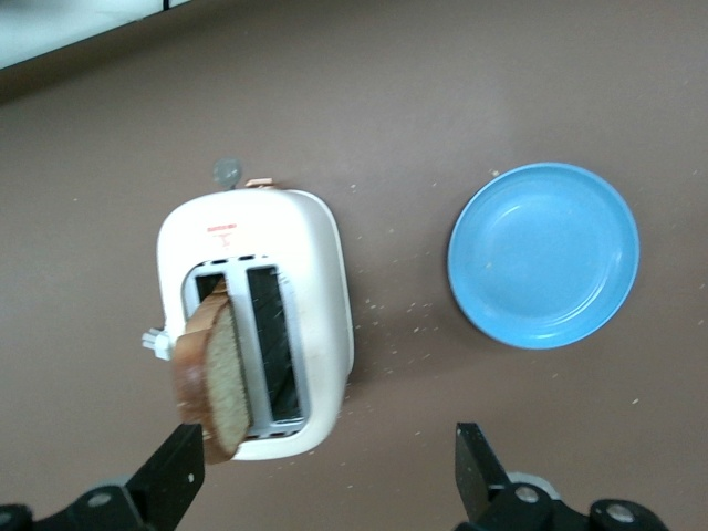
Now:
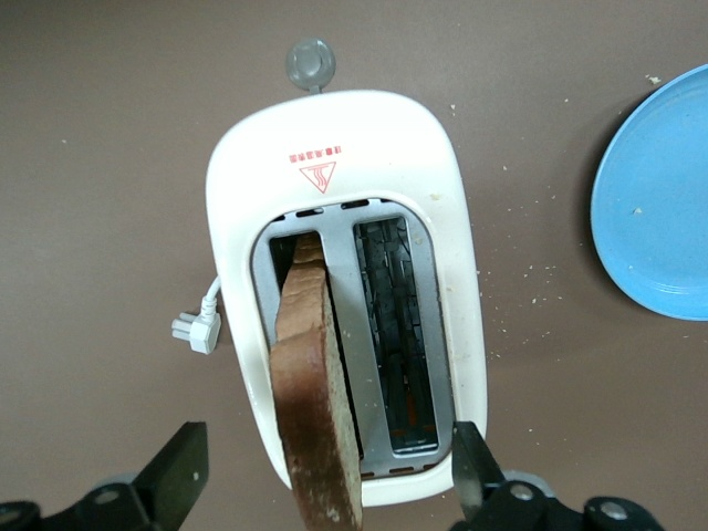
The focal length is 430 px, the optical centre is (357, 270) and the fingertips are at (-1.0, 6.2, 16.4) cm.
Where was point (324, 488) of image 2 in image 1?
[198, 416]
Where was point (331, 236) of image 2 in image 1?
[232, 276]
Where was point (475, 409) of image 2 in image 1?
[326, 393]
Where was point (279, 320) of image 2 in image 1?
[188, 324]
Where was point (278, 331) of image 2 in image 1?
[184, 329]
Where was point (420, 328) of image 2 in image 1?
[289, 337]
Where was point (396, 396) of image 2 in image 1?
[280, 386]
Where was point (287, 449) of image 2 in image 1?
[175, 392]
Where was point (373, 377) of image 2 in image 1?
[258, 369]
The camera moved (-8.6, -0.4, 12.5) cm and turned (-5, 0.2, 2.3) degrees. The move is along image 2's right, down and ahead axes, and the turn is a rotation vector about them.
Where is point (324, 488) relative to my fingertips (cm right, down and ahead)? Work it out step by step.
Match in image 1: (198, 416)
Lens distortion: small
Corrected for the turn = (198, 416) rotated by (5, -0.2, -2.3) degrees = (206, 381)
Disparity in x = 206 - 324 = -118 px
Pixels from centre = 206 - 357 = -151 px
Depth = (focal length × move right - pixels from centre × move ahead) / disparity = (430 × (-8.6) - (-151) × 12.5) / (-118) = (-3698 - (-1887.5)) / (-118) = -1810.5 / (-118) = 15.3 cm
Right of the camera = (x - centre x) × depth / focal length = (324 - 357) × 15.3 / 430 = -1.2 cm
Down from the camera = (y - centre y) × depth / focal length = (488 - 270) × 15.3 / 430 = 7.8 cm
From the fingertips = (right, down, depth) - fingertips = (-1.2, 7.8, 15.3) - (-1.0, 6.2, 16.4) = (-0.2, 1.6, -1.1) cm
Between the fingers? maybe
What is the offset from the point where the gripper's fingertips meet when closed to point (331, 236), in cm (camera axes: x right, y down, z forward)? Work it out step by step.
Match in image 1: (232, 276)
Lens distortion: small
Corrected for the turn = (232, 276) rotated by (5, -0.2, -2.3) degrees = (230, 243)
Disparity in x = 230 - 331 = -101 px
Pixels from centre = 230 - 357 = -127 px
Depth = (focal length × move right - pixels from centre × move ahead) / disparity = (430 × (-8.6) - (-127) × 12.5) / (-101) = (-3698 - (-1587.5)) / (-101) = -2110.5 / (-101) = 20.9 cm
Right of the camera = (x - centre x) × depth / focal length = (331 - 357) × 20.9 / 430 = -1.3 cm
Down from the camera = (y - centre y) × depth / focal length = (236 - 270) × 20.9 / 430 = -1.7 cm
From the fingertips = (right, down, depth) - fingertips = (-1.3, -1.7, 20.9) - (-1.0, 6.2, 16.4) = (-0.3, -7.9, 4.5) cm
Between the fingers? no
